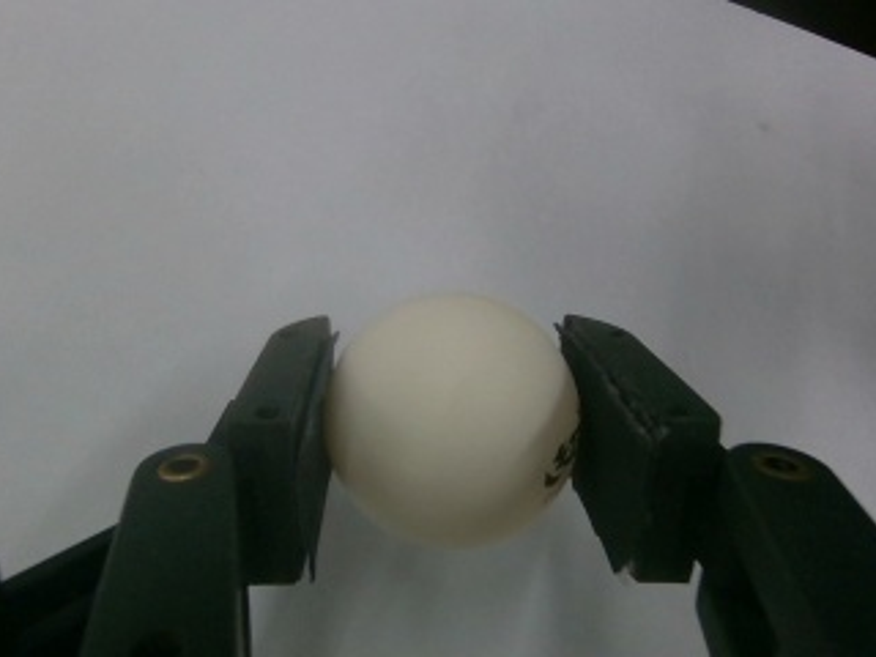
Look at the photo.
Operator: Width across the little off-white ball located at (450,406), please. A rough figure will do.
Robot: 33 mm.
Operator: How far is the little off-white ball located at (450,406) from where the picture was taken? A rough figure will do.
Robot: 70 mm.
